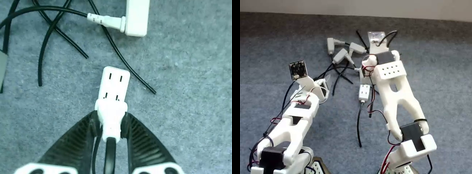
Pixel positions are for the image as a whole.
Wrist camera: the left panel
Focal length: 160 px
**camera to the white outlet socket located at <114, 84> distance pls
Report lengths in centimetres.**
about 17 centimetres

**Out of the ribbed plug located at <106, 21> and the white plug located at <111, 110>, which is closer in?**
the white plug

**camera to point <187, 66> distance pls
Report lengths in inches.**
about 7 inches

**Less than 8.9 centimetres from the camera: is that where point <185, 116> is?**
no

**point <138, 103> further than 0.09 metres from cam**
yes

